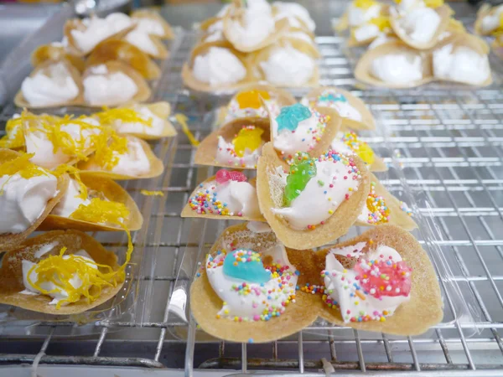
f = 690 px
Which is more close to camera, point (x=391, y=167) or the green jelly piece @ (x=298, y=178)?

The green jelly piece @ (x=298, y=178).

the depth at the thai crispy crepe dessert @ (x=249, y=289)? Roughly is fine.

31 centimetres.

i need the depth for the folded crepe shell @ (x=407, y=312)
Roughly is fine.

31 centimetres.

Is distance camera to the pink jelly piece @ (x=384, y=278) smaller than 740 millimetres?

Yes.

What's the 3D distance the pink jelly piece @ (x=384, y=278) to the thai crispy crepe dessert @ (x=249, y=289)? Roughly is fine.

6 centimetres.

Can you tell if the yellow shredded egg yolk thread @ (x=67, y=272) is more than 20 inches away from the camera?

No.

